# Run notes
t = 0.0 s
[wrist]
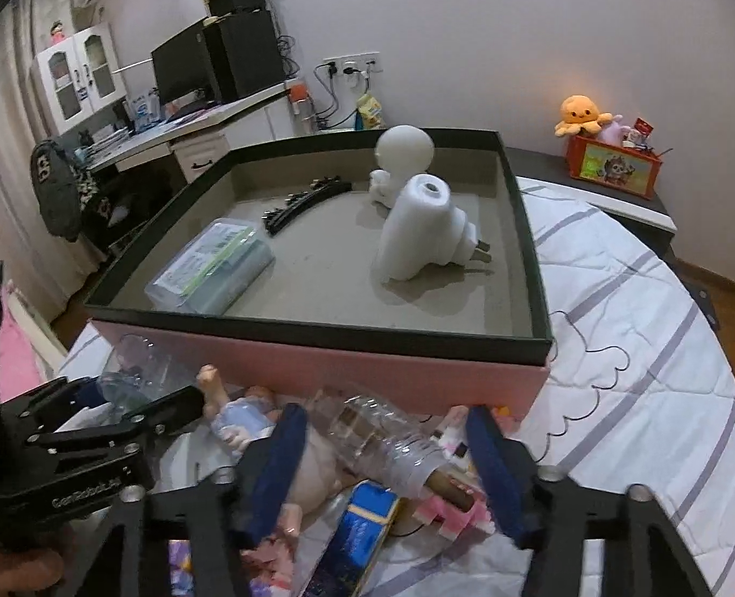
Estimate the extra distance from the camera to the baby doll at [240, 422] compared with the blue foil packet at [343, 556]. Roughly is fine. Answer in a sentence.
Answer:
Behind the blue foil packet at [343, 556], at a greater camera distance, sits the baby doll at [240, 422], by 3 cm.
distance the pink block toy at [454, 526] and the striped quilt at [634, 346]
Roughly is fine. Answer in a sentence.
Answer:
The Euclidean distance from the pink block toy at [454, 526] to the striped quilt at [634, 346] measures 15 cm.
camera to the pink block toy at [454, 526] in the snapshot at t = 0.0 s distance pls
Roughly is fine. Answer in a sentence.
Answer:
The camera sees the pink block toy at [454, 526] in the snapshot at t = 0.0 s at a depth of 10 cm.
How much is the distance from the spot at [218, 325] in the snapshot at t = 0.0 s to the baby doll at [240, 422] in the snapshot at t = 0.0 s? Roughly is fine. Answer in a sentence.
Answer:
A straight line from the spot at [218, 325] in the snapshot at t = 0.0 s to the baby doll at [240, 422] in the snapshot at t = 0.0 s would be 4 cm long.
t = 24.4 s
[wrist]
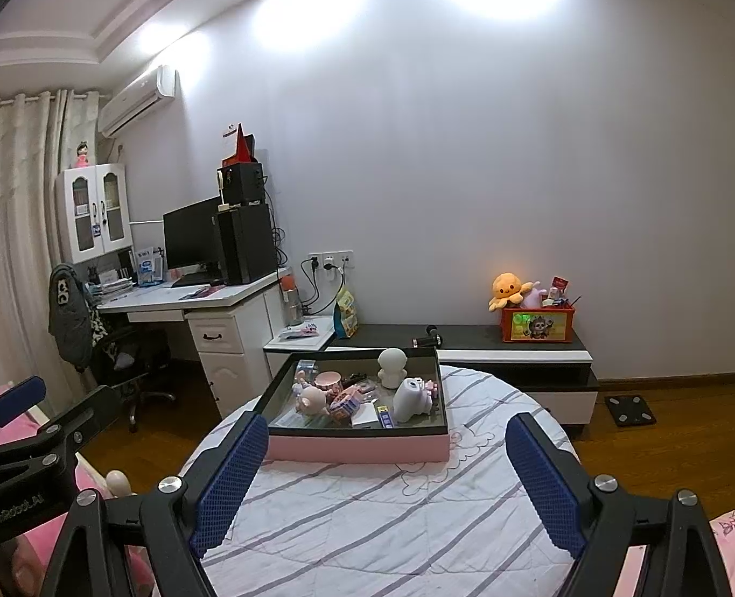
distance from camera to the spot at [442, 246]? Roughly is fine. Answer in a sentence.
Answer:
From the viewpoint of this photo, the spot at [442, 246] is 153 cm away.
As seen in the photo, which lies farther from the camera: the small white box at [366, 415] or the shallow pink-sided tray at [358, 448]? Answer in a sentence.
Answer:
Of the pair the small white box at [366, 415] and the shallow pink-sided tray at [358, 448], the one farther out is the small white box.
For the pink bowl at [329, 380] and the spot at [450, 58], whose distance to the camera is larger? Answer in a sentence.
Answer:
Between the pink bowl at [329, 380] and the spot at [450, 58], the more distant from the lens is the spot at [450, 58].
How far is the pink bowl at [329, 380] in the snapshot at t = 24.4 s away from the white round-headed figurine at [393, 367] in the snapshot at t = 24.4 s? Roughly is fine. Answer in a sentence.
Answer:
Taking depth into account, the pink bowl at [329, 380] in the snapshot at t = 24.4 s and the white round-headed figurine at [393, 367] in the snapshot at t = 24.4 s are 11 cm apart.
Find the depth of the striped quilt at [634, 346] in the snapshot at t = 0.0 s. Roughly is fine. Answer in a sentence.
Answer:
Along the camera's viewing axis, the striped quilt at [634, 346] in the snapshot at t = 0.0 s is 15 cm out.
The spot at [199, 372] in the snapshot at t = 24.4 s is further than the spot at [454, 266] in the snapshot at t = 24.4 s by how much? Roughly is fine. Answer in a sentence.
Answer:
Subtracting the depth of the spot at [454, 266] in the snapshot at t = 24.4 s from that of the spot at [199, 372] in the snapshot at t = 24.4 s gives 67 cm.
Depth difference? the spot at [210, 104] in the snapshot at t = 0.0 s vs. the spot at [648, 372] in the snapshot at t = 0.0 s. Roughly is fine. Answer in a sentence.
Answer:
The distance from the camera to the spot at [210, 104] in the snapshot at t = 0.0 s exceeds that to the spot at [648, 372] in the snapshot at t = 0.0 s by 100 cm.
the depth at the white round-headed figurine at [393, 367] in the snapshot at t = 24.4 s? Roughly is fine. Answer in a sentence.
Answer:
The range from the camera to the white round-headed figurine at [393, 367] in the snapshot at t = 24.4 s is 56 cm.
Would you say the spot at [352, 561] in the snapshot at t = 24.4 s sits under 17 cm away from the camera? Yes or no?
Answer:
no
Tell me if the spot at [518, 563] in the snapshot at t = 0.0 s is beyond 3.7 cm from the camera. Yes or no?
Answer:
yes
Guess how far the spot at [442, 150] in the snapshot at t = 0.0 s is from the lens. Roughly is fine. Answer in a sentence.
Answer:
The estimated depth of the spot at [442, 150] in the snapshot at t = 0.0 s from the camera is 27 cm.
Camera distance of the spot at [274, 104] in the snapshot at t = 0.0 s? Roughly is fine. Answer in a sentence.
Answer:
The spot at [274, 104] in the snapshot at t = 0.0 s has a depth from the camera of 112 cm.
